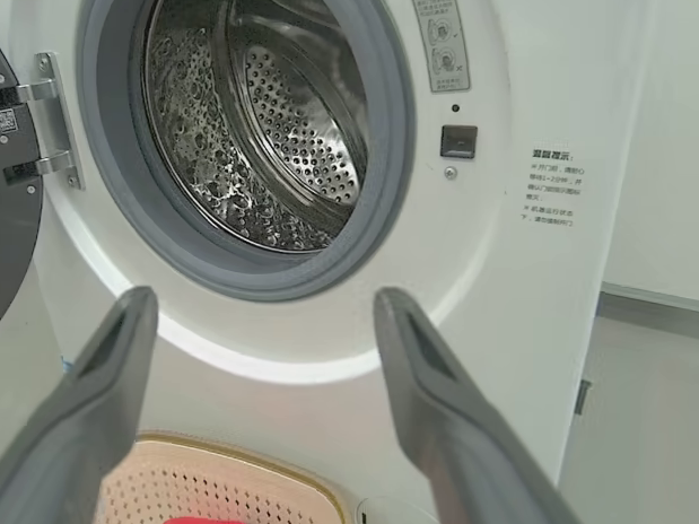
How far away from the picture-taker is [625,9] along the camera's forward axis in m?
0.304

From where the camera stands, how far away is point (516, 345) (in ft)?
1.255

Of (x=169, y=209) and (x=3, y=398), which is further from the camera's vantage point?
(x=3, y=398)

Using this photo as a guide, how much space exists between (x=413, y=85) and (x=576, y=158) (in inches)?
4.20

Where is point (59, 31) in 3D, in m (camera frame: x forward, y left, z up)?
(0.446, 0.248, 0.201)

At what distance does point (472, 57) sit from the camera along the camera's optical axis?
34.7 cm

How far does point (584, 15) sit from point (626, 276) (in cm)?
70.0

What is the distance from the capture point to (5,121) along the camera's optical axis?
458mm

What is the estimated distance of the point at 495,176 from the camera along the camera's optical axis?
36.5 cm

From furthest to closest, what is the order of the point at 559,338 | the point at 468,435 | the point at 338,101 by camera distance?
the point at 338,101, the point at 559,338, the point at 468,435

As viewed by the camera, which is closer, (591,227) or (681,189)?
(591,227)

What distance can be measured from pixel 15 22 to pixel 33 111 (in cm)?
7.8

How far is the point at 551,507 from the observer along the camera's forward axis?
0.069 m

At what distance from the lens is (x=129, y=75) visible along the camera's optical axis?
1.588 feet

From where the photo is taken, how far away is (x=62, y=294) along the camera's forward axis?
57.4cm

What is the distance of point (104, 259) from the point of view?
0.550m

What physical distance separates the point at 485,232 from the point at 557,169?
5.9 cm

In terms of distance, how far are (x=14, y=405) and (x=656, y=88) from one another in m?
1.037

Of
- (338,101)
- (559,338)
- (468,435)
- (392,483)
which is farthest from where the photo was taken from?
(338,101)

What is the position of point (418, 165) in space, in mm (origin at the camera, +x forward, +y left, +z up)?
(388, -44, 64)

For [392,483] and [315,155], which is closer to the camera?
[392,483]

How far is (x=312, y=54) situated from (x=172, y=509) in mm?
592

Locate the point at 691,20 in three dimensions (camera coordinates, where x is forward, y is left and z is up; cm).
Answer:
(78.3, -42.2, 30.1)
